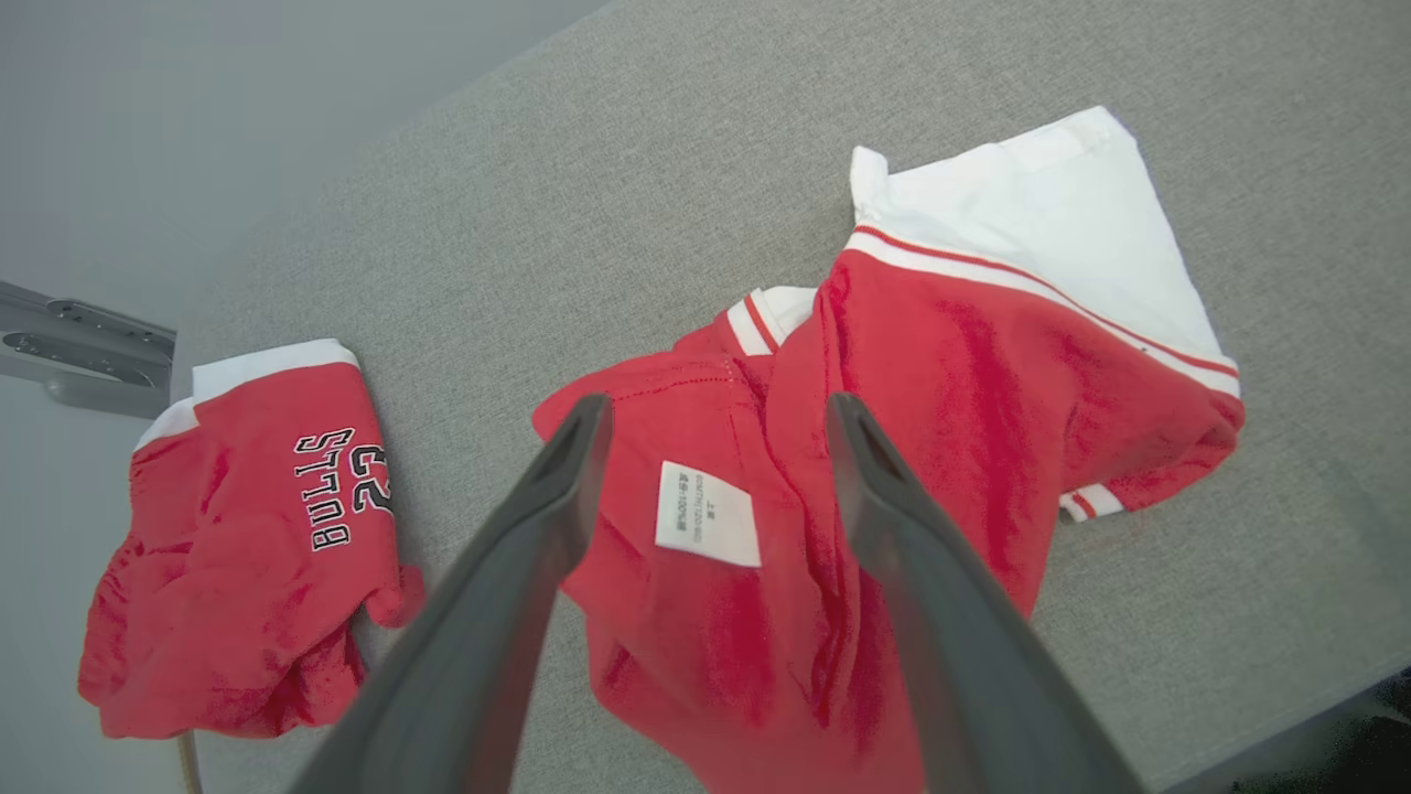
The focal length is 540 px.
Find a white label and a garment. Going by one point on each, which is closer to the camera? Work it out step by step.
White label: pixel (702, 505), depth ≈ 15.7 cm
Garment: pixel (257, 553), depth ≈ 25.0 cm
Compare the depths: 15.7 < 25.0
Closer: white label
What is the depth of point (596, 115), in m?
0.311
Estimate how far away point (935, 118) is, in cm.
25.5
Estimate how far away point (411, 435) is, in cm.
27.9
